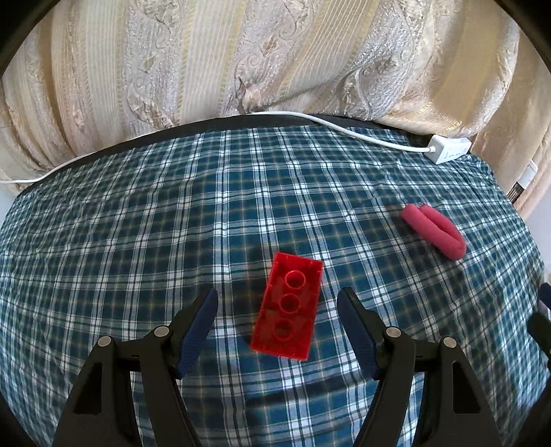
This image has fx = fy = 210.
i need the depth for the red toy brick at (288,309)
[A] 11.6 centimeters
[B] 4.2 centimeters
[C] 7.0 centimeters
[D] 19.4 centimeters
Answer: A
Need the camera-distance difference: the spot at pixel (150,137) minus the spot at pixel (131,309).
[A] 14.7 centimeters
[B] 6.1 centimeters
[C] 9.5 centimeters
Answer: A
For this photo, is the spot at pixel (256,51) or the spot at pixel (418,309) closer to the camera?
[A] the spot at pixel (256,51)
[B] the spot at pixel (418,309)
Answer: B
Which is more close to camera, the spot at pixel (189,375) or the spot at pixel (432,322)?
[A] the spot at pixel (189,375)
[B] the spot at pixel (432,322)
Answer: A
